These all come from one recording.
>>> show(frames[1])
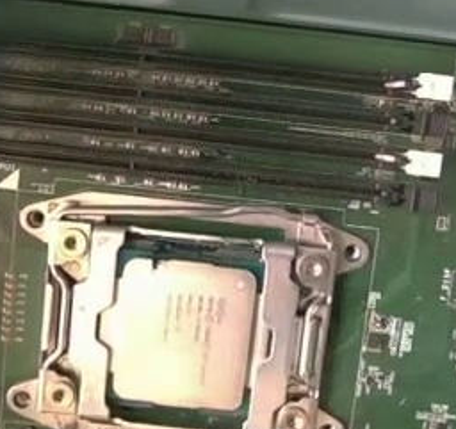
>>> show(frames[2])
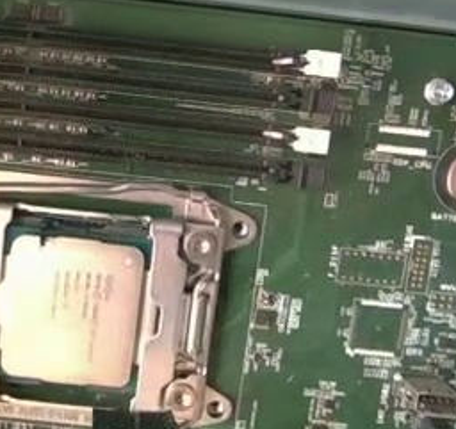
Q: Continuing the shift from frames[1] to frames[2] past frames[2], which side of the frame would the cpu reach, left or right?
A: left
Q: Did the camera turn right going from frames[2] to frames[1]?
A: no
